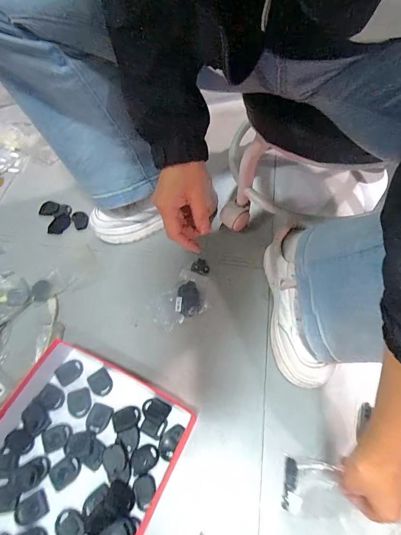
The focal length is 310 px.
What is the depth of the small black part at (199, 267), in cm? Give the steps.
Edge pixels: (190, 268), (209, 268)
True size ~ 3.5 cm
Apparent size = 209 - 190 = 19 px
Distance = focal length * true size / apparent size = 310 * 3.5 / 19 = 57.1 cm
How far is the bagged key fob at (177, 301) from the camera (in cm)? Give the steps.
Edge pixels: (156, 324), (209, 273)
True size ~ 12.6 cm
Apparent size = sqrt((209 - 156)**2 + (324 - 273)**2) = 74 px
Distance = focal length * true size / apparent size = 310 * 12.6 / 74 = 52.8 cm
